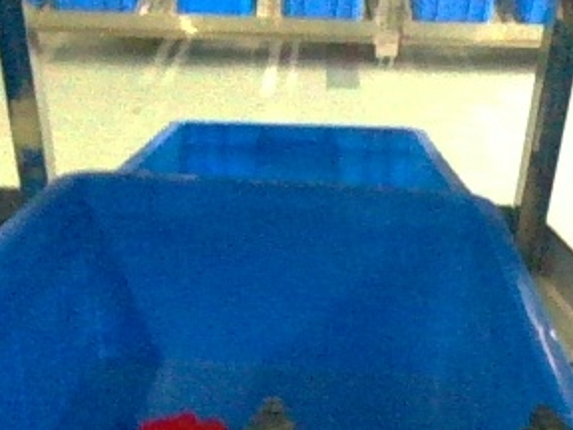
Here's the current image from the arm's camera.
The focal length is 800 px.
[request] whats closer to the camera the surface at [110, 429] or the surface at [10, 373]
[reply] surface at [10, 373]
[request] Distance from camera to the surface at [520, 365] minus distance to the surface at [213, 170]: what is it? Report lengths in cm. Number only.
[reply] -62.3
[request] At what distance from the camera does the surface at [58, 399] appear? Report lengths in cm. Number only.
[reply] 57.8
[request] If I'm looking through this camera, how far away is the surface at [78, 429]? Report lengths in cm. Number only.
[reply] 58.1
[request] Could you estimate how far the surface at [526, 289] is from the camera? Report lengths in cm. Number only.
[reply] 46.9
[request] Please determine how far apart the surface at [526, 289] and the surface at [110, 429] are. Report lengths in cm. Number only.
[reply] 31.6
